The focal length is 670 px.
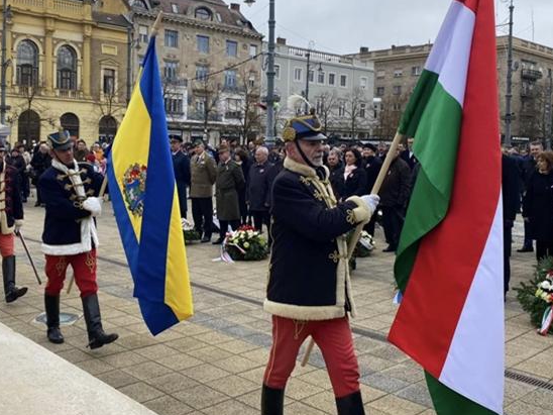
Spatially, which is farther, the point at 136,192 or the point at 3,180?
the point at 3,180

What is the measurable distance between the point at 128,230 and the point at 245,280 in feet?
13.2

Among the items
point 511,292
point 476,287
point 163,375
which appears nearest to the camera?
point 476,287

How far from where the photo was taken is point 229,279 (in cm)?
974

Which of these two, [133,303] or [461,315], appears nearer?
[461,315]

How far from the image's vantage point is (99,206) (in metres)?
6.18

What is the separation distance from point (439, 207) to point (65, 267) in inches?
149

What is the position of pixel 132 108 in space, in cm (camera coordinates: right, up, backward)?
(-132, 91, -604)

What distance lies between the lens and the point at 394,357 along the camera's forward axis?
6.10 meters

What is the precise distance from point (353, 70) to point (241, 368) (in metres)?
71.9

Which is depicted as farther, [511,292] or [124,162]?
[511,292]

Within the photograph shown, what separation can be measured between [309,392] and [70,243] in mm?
2566

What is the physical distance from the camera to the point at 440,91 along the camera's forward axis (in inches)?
150

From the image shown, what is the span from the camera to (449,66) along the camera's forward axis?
12.5 ft

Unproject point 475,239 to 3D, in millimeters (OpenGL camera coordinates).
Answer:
(1051, -171, -3626)

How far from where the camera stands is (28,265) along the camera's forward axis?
34.5 feet

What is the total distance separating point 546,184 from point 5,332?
27.1 ft

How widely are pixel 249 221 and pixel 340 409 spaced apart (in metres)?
10.6

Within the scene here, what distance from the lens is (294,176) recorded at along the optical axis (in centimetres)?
403

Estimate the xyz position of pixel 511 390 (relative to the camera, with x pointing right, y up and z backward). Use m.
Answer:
(1.84, -1.44, -5.41)

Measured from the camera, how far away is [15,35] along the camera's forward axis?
4986 centimetres

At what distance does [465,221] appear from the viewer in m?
3.65

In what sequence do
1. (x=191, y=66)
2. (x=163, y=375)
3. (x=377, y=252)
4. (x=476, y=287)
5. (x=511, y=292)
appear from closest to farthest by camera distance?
(x=476, y=287), (x=163, y=375), (x=511, y=292), (x=377, y=252), (x=191, y=66)
